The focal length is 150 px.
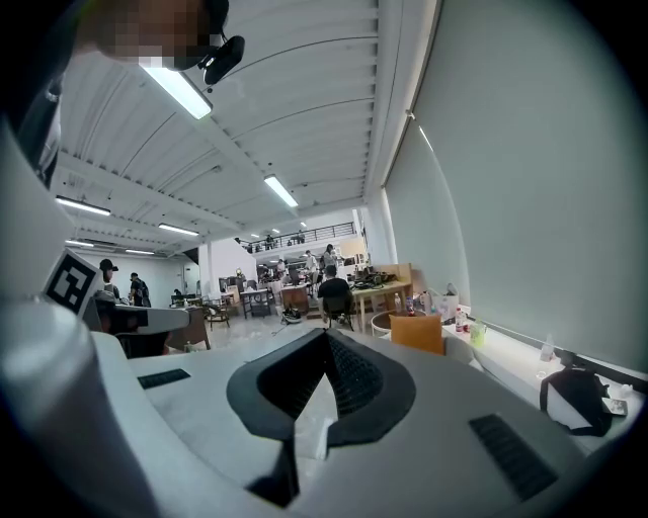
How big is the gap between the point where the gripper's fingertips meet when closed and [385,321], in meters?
1.912

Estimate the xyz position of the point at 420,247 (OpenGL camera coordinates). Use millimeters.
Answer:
(1225, 103, -1802)

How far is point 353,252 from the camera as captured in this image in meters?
5.251

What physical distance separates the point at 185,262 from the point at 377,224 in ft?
20.953

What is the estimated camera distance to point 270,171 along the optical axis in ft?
7.521

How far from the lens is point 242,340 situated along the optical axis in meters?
2.364

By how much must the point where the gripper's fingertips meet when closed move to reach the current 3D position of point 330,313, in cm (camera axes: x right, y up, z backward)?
(9.0, -85.8, -224.0)

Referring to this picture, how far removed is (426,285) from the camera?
1.767m

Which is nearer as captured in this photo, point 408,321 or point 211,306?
point 408,321

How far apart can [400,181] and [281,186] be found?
1.789 m

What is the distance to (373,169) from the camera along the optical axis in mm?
2344

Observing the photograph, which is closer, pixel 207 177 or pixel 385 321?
pixel 385 321

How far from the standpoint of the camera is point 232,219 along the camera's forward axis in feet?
12.494

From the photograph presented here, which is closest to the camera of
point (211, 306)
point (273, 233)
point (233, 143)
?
point (233, 143)

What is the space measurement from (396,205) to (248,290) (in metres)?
4.148

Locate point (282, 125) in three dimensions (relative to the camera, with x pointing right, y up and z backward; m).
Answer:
(-0.501, 1.536, -1.483)

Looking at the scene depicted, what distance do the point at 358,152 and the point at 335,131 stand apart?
61.0 centimetres

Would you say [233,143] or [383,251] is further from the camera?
[383,251]

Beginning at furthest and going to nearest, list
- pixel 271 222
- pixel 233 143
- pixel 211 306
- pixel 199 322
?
1. pixel 271 222
2. pixel 211 306
3. pixel 199 322
4. pixel 233 143

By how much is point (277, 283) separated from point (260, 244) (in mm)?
1568

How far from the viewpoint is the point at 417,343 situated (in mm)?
875

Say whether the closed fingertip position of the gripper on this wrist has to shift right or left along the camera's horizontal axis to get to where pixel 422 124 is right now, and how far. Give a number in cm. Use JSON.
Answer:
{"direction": "right", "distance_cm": 93.9}

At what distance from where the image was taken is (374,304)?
2.870 meters

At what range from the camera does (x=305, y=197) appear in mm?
3430

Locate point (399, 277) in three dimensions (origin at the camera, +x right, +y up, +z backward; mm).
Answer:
(1134, -342, -2219)

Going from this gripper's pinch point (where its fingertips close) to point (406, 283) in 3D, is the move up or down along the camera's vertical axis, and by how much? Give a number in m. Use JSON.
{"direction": "down", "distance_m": 0.327}

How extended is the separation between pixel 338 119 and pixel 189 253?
612.6 cm
